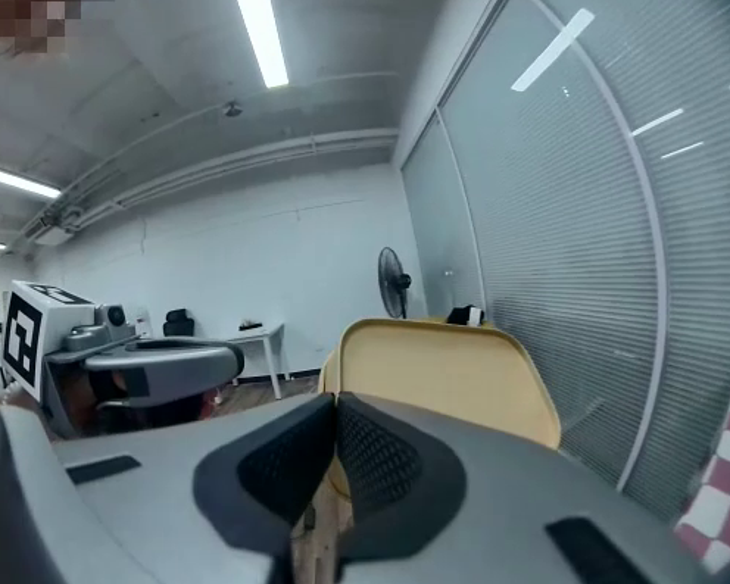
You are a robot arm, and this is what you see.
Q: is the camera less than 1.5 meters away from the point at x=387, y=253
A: no
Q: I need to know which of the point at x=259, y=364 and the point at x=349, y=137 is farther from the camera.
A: the point at x=259, y=364
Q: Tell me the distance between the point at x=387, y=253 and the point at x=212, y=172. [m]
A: 2.23 meters
